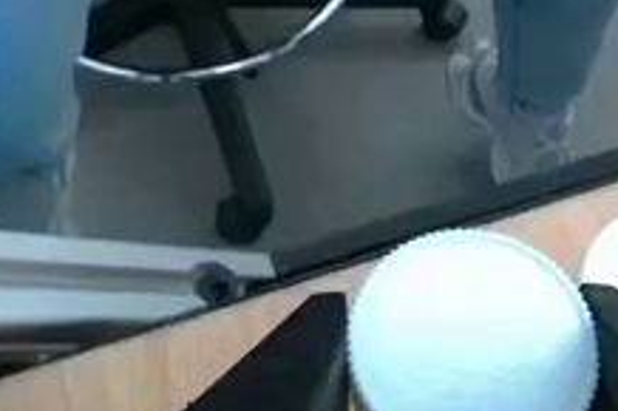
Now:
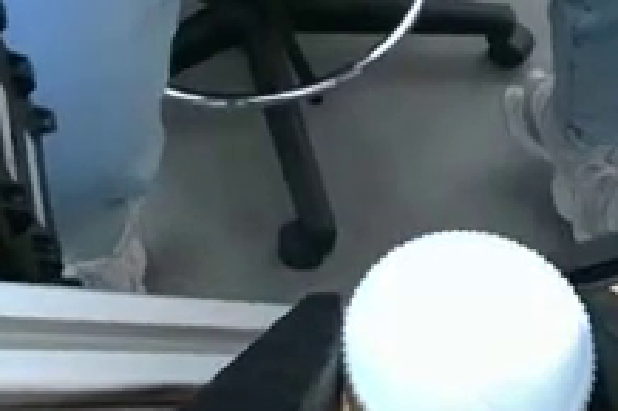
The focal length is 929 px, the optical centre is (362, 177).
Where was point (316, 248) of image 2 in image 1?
[253, 222]
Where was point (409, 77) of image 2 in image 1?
[343, 55]
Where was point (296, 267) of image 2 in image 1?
[233, 240]
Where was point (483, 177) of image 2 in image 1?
[423, 151]
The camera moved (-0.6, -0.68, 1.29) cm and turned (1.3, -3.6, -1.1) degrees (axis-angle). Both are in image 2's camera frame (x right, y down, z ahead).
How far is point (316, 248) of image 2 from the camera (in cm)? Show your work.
In image 1: (253, 222)
Lens distortion: small
Without the rotation = (253, 222) rotated by (-1.3, 3.6, 1.1) degrees = (311, 241)
Parallax in y = 241 - 248 = -7 px, too small to triangulate
Depth by eye ≈ 100.7 cm
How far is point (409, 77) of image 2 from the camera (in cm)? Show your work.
In image 1: (343, 55)
Lens distortion: small
Without the rotation = (343, 55) rotated by (-1.3, 3.6, 1.1) degrees = (404, 77)
Parallax in x = 404 - 409 = -5 px, too small to triangulate
Depth by eye ≈ 114.4 cm
